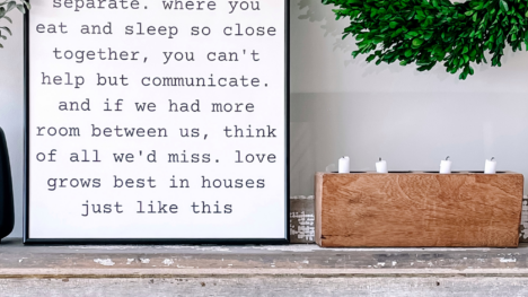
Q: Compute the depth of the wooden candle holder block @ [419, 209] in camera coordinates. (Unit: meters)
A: Roughly 1.547 meters.
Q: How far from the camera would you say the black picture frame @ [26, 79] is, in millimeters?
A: Roughly 1596 millimeters.
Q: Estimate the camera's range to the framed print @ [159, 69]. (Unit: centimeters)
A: Roughly 160.7 centimeters.
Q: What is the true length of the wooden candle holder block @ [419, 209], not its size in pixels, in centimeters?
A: Roughly 34.6 centimeters.
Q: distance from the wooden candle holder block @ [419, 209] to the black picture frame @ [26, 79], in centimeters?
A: Roughly 70.7 centimeters.
